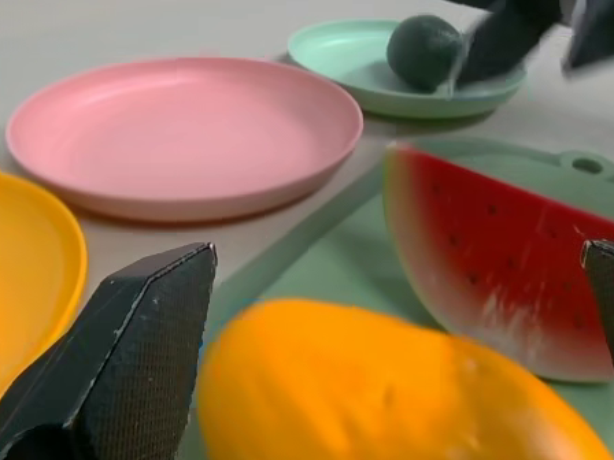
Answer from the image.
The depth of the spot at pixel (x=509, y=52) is 252 mm.
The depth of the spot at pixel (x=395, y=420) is 107 mm.
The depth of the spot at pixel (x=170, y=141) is 328 mm.
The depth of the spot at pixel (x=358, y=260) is 240 mm.
